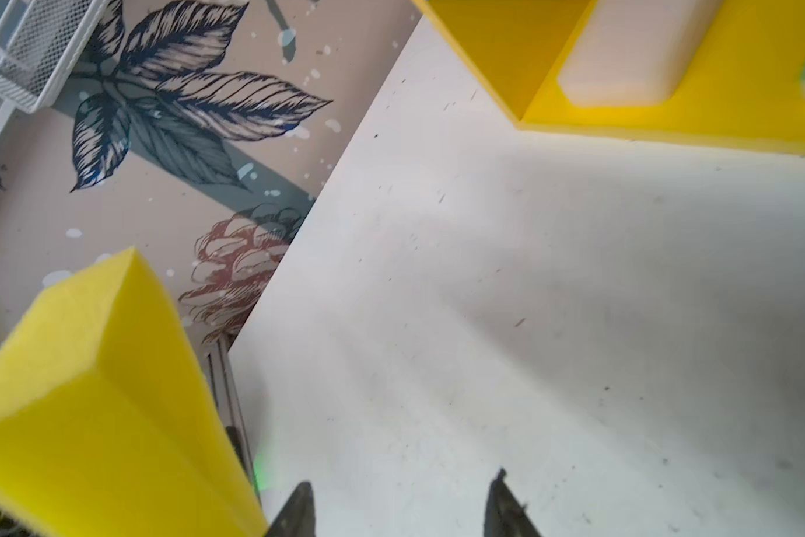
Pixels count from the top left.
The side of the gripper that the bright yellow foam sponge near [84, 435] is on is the left.
